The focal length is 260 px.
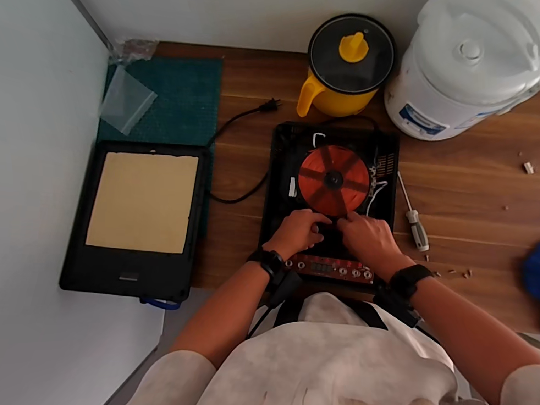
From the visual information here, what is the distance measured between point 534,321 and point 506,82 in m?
0.503

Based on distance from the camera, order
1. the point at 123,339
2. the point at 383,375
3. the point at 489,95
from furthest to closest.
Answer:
1. the point at 123,339
2. the point at 489,95
3. the point at 383,375

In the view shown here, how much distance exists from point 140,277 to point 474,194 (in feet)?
2.513

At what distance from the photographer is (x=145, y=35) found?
26.25 inches

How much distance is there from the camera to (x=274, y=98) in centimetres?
66.5

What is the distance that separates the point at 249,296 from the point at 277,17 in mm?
692

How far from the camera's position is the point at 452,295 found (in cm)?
34.8

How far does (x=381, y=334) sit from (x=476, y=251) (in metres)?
0.422

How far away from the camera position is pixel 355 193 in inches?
22.34

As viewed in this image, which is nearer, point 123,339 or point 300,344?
point 300,344

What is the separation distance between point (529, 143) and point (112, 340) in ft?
4.343

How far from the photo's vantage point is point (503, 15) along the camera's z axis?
41.8 cm

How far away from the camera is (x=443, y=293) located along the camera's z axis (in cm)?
35.5

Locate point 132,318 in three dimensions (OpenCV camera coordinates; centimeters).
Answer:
(-50.7, 42.9, 96.4)

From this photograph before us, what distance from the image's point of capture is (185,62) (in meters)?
0.680

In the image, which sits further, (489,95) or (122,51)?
(122,51)

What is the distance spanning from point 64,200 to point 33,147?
13.5 centimetres

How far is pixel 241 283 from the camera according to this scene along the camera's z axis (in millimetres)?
380

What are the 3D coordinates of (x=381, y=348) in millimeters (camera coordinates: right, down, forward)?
(133, 173, 312)

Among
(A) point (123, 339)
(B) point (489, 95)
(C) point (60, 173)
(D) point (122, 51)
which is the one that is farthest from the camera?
(A) point (123, 339)

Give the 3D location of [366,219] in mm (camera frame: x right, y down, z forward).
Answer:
(174, 30, 472)

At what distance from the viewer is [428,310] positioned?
0.362m

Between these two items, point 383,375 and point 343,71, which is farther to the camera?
point 343,71
